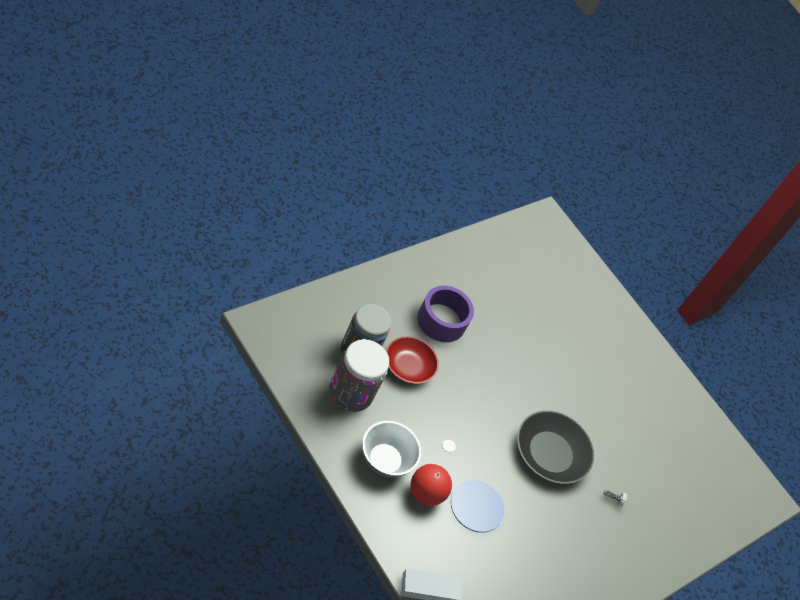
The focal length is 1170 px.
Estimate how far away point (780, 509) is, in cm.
213.2
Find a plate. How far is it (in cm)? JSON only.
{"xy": [555, 447], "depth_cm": 206.4}
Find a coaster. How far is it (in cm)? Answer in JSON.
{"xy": [477, 506], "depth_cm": 194.9}
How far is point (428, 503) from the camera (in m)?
1.895
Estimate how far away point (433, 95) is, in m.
3.755
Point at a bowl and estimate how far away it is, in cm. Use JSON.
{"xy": [391, 449], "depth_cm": 196.5}
